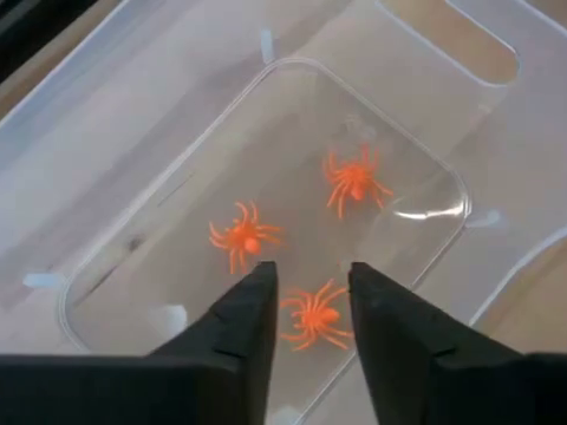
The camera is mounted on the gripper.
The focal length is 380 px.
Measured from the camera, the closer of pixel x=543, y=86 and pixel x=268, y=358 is pixel x=268, y=358.
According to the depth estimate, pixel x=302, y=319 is seventeen centimetres from the camera.
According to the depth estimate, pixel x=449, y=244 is eighteen centimetres from the camera.
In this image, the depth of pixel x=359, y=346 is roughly nine centimetres.
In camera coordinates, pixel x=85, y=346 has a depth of eighteen centimetres.
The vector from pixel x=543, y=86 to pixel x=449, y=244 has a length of nine centimetres.
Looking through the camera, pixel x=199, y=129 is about nineteen centimetres away.
